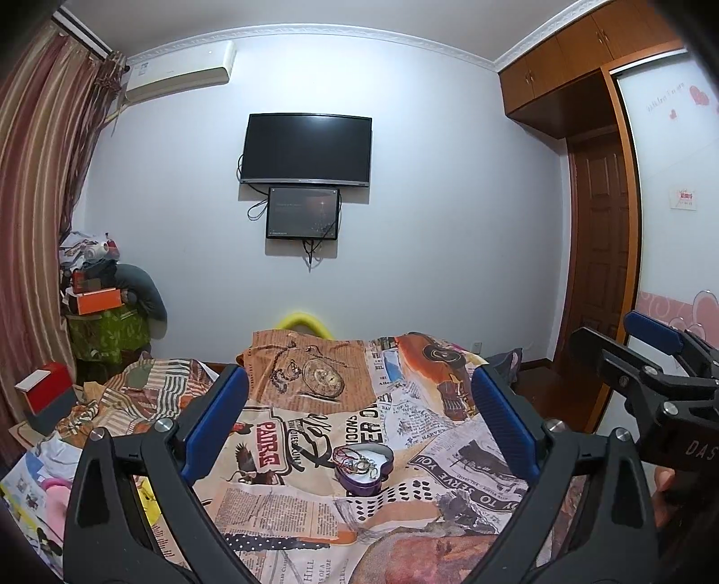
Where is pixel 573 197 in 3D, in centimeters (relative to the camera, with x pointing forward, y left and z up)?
(169.4, -176.6, 76.1)

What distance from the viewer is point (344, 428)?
1.631 ft

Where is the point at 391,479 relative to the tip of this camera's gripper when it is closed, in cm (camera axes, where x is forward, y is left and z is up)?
(23.4, -5.0, -27.0)

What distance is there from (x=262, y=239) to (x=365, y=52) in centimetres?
147.3

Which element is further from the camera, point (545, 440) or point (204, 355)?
point (204, 355)

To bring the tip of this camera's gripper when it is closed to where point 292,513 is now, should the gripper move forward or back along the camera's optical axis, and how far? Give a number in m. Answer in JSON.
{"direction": "forward", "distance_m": 0.148}

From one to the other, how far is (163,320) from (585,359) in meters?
1.951

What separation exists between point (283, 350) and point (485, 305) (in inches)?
60.35

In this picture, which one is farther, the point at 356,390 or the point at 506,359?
the point at 506,359

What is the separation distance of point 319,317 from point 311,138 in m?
1.055

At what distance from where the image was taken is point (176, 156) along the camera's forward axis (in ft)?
4.297

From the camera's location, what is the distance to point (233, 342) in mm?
1566

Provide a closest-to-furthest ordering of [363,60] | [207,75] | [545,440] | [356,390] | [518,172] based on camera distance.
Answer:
[545,440]
[356,390]
[207,75]
[363,60]
[518,172]

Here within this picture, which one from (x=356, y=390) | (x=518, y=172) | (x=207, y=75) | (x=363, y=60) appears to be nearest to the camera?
(x=356, y=390)

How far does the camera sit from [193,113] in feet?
4.184

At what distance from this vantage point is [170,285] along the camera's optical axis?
1.434m

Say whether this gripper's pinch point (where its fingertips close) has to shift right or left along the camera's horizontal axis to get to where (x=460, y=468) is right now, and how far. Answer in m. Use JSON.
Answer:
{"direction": "right", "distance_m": 0.163}

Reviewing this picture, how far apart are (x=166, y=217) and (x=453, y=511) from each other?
1.878 meters

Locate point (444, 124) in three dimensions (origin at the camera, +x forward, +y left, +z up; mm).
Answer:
(1561, -564, 1114)

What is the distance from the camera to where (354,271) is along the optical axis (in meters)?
1.626

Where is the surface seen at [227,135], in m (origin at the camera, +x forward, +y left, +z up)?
(1.354, 0.811, 0.941)

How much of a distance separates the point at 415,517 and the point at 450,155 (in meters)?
1.865

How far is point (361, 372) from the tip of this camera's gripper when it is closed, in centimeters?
77.3

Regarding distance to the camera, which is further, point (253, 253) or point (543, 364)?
point (543, 364)

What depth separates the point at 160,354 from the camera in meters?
1.483

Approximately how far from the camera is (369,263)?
1.633 metres

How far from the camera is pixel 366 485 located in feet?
1.096
